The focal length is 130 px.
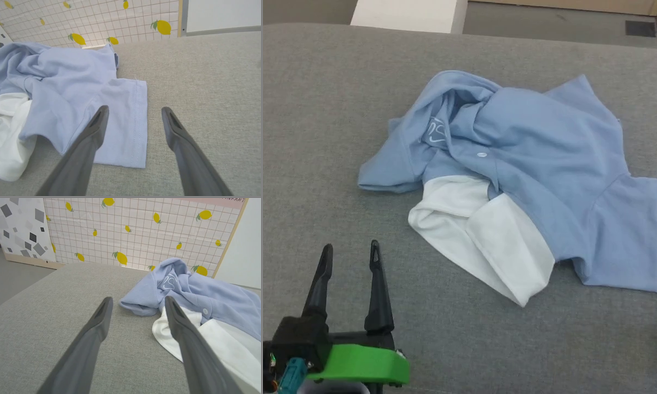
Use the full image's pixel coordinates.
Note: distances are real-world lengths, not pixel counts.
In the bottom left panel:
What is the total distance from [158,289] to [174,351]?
0.126 metres

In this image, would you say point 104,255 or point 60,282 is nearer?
point 60,282

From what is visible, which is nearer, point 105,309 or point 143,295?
point 105,309

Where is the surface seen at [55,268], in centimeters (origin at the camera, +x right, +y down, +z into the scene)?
(-65.7, -24.6, 115.9)

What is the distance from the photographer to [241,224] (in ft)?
2.730

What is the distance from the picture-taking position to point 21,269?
3.773 ft

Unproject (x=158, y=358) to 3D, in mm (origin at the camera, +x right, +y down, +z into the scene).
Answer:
(43, 97, 206)

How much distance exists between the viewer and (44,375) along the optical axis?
0.182 metres

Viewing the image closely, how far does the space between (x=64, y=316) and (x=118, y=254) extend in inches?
31.38

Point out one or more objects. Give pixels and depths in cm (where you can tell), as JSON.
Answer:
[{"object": "lemon-patterned tiled panel", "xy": [136, 230], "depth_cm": 85.9}, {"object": "grey-speckled panel", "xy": [19, 228], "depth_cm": 100.5}, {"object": "garment", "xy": [205, 296]}]

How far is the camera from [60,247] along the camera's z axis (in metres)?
1.035

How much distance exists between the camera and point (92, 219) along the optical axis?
87.1 centimetres

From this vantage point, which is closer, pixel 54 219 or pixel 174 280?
pixel 174 280

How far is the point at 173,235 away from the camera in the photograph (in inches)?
32.87

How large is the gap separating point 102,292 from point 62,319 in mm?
109

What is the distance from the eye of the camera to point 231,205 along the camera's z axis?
0.686 metres

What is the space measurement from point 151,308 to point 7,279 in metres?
1.247

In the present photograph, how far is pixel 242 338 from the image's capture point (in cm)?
20.4
